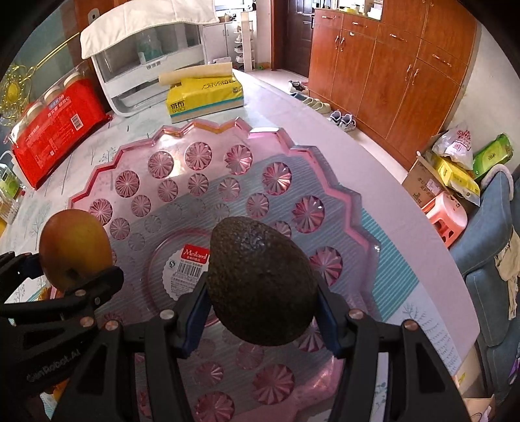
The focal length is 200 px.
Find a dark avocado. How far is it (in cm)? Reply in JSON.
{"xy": [262, 279], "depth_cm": 8.0}
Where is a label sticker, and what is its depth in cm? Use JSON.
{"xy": [190, 263], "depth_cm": 17.2}
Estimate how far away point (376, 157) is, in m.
1.313
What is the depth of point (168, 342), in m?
0.060
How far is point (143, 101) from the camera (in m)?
0.343
